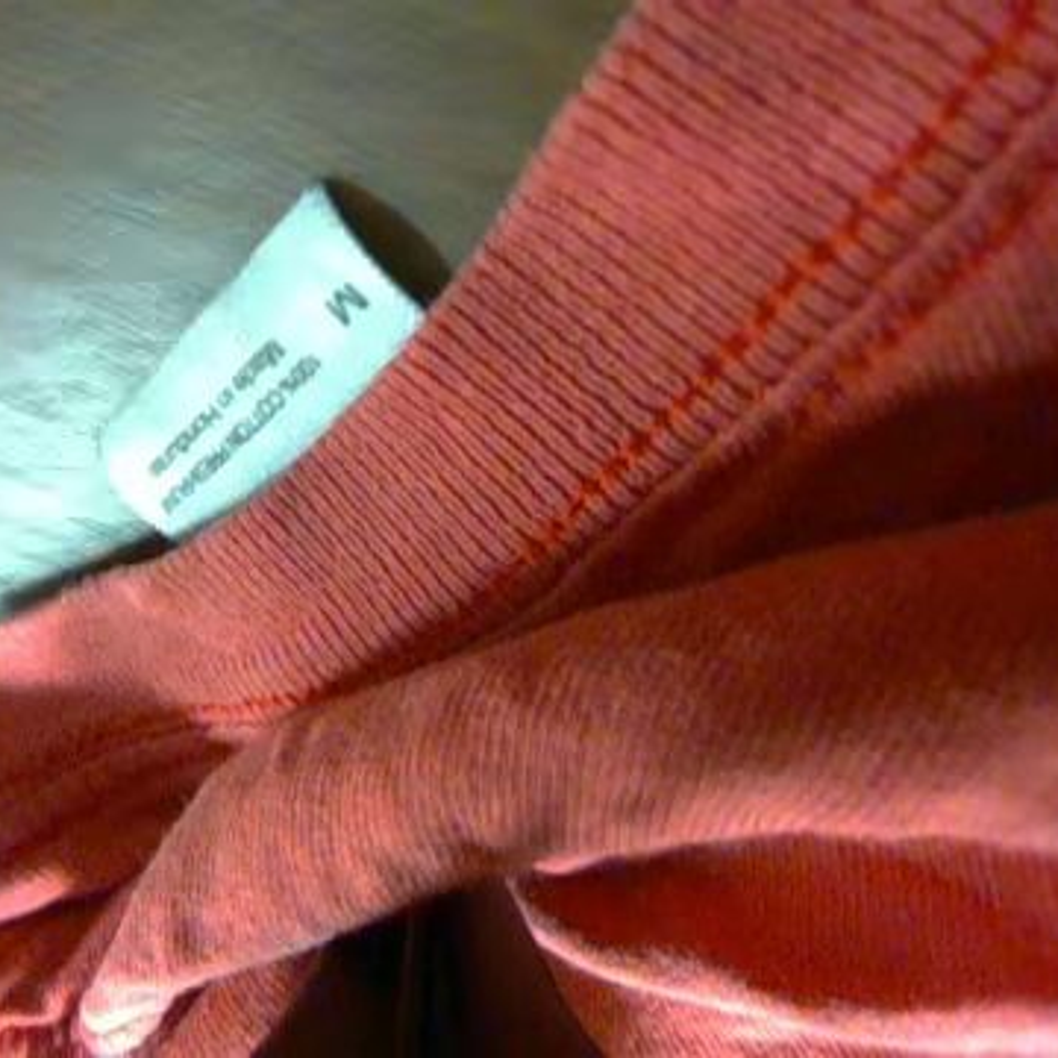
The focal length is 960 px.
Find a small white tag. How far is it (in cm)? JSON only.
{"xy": [283, 351], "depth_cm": 7.3}
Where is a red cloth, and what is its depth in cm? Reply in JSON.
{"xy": [786, 615], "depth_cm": 6.8}
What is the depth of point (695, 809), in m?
0.073
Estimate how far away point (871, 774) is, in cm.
6.7
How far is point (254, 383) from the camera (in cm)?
7.6
